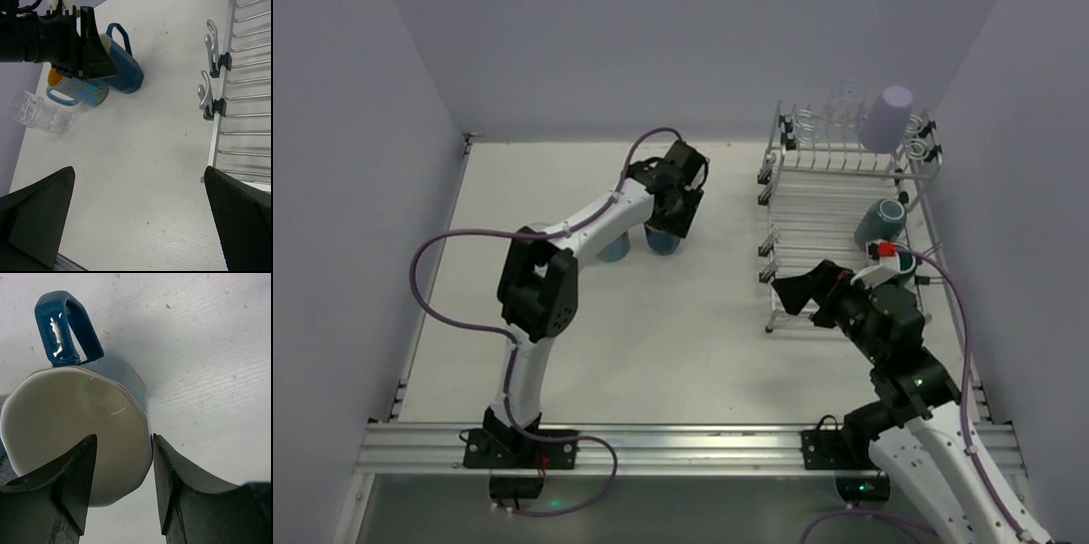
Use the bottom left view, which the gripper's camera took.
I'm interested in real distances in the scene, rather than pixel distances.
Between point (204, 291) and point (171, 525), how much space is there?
182mm

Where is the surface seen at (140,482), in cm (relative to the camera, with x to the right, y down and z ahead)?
(0.3, 4.1, 12.2)

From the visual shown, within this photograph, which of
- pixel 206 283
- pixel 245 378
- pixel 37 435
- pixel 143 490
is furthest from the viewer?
pixel 143 490

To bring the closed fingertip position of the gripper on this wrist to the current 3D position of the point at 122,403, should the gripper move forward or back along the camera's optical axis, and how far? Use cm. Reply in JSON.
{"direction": "forward", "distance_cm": 6.6}

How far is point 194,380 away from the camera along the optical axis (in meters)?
0.21

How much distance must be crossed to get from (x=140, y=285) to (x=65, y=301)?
0.327 ft

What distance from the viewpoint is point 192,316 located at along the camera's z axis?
0.19 meters

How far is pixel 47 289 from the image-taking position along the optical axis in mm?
192

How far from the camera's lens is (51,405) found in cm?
14.7

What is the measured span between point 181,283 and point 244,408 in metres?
0.13

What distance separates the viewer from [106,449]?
0.554 feet

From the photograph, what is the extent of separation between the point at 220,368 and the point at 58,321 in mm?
155

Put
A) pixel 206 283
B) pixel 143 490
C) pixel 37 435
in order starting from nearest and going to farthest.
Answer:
pixel 37 435 < pixel 206 283 < pixel 143 490

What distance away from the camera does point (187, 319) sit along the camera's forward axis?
0.19 m

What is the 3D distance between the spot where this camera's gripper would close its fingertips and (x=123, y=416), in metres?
0.06

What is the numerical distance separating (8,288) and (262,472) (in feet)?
1.02

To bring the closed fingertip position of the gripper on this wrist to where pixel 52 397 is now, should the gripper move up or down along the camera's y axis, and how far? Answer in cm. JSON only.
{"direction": "up", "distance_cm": 3.3}

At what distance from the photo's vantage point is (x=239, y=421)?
0.22m

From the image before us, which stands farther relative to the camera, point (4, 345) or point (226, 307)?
point (4, 345)

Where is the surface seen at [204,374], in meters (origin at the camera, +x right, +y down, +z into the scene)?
(0.066, -0.032, 0.209)

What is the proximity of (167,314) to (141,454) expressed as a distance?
0.422 ft

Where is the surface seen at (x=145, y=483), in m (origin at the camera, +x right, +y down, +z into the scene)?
(0.012, 0.088, 0.257)

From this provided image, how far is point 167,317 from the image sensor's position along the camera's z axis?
194 millimetres

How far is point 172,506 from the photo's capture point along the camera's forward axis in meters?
0.08

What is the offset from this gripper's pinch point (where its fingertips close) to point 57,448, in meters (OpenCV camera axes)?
(-0.045, 0.002, 0.001)

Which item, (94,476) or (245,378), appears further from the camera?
(245,378)

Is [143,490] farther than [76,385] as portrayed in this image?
Yes
